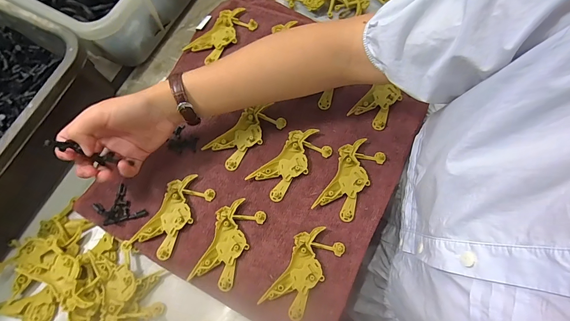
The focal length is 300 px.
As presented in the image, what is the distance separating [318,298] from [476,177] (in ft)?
0.68

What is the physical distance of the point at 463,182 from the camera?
230 mm

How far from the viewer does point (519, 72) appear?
0.20m

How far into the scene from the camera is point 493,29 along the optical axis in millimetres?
205

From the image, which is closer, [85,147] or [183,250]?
[85,147]

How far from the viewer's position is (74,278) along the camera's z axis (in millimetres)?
333

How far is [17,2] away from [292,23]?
1.098 ft

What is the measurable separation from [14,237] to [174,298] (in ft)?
0.70

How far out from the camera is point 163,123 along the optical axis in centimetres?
33.3

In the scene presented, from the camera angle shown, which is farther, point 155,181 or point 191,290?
point 155,181

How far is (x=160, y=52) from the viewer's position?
45.8 centimetres

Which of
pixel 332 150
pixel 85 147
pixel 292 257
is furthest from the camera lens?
pixel 332 150

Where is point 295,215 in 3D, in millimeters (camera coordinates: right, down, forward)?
(14, 67, 367)

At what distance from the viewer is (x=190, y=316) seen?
34.3cm

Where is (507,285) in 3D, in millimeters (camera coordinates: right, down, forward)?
(150, 84, 200)

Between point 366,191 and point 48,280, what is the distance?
371 mm

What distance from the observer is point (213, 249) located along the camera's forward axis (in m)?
0.35

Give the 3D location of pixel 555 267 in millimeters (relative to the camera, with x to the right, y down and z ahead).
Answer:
(160, 63, 175)

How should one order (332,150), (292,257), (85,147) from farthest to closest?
(332,150)
(292,257)
(85,147)

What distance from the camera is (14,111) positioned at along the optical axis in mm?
413

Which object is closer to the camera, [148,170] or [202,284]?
[202,284]

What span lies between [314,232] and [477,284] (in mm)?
169

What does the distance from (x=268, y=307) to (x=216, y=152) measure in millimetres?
197
